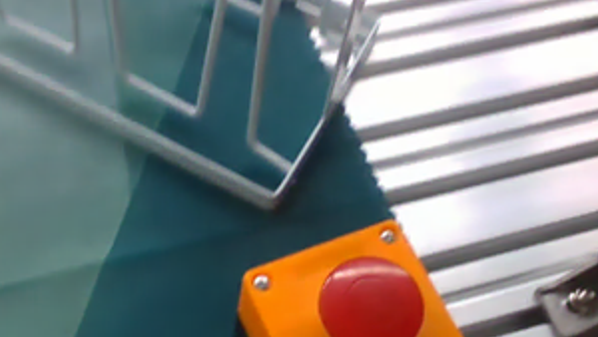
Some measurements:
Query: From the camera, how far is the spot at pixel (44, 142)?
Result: 0.451 m or so.
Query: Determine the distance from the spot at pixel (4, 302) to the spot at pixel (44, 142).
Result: About 0.088 m apart.
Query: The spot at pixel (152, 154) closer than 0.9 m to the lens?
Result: Yes.
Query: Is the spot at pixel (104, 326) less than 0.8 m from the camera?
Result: Yes.
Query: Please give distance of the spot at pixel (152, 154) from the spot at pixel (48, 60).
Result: About 0.079 m, straight-line.
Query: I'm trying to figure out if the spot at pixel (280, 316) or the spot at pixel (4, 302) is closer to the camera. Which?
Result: Looks like the spot at pixel (280, 316).
